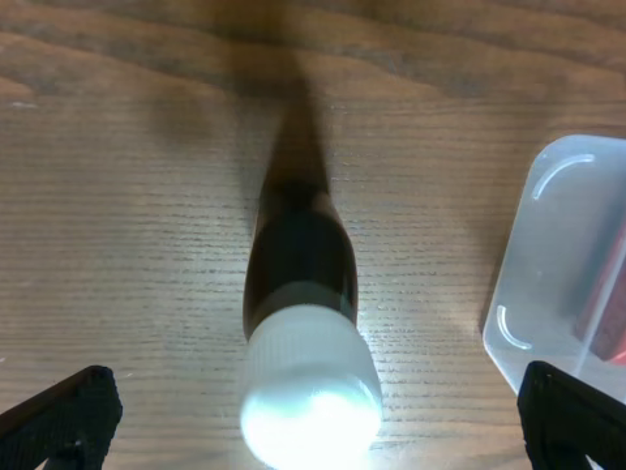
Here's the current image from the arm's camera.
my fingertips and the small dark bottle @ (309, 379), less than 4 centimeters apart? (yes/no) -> yes
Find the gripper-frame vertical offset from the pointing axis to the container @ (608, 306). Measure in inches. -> 1.5 down
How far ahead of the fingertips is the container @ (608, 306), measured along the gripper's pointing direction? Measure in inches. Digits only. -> 3.3
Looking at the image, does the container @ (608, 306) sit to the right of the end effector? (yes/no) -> yes
